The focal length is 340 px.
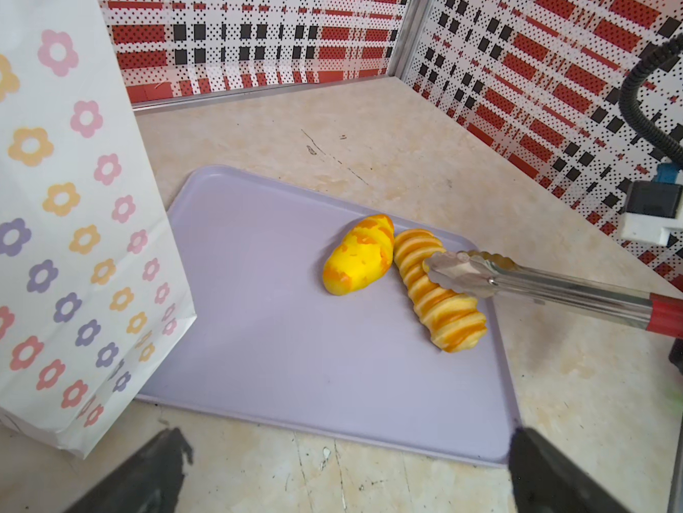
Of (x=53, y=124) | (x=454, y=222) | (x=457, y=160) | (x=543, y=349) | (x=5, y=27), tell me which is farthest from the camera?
(x=457, y=160)

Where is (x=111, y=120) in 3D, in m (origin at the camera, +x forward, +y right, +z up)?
(0.151, -0.101, 0.055)

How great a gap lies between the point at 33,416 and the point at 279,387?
0.527ft

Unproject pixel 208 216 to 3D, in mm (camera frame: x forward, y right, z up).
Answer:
(389, -149, 42)

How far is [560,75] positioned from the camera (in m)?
0.624

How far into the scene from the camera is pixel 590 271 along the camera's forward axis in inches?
20.58

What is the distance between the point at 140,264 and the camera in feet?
0.665

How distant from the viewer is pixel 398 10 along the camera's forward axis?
73.6 cm

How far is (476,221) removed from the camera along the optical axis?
52.5cm

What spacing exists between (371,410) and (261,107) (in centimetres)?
46.6

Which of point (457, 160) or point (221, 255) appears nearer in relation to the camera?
point (221, 255)

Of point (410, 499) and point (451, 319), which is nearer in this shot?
point (410, 499)

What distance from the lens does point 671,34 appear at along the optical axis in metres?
0.509

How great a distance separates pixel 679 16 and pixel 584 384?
53.0 cm

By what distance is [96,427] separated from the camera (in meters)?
0.222

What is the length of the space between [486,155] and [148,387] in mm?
653

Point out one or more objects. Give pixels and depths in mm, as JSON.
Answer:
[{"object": "ridged loaf", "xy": [439, 297], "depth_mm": 352}]

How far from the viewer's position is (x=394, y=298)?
15.23 inches
